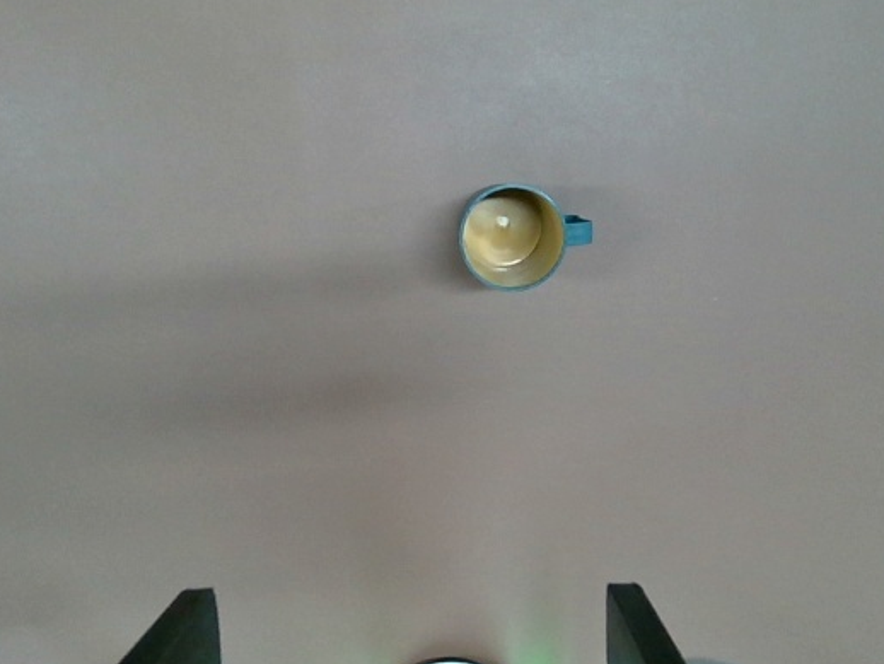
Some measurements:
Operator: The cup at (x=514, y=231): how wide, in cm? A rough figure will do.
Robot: 9 cm
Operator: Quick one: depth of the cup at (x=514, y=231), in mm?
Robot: 588 mm
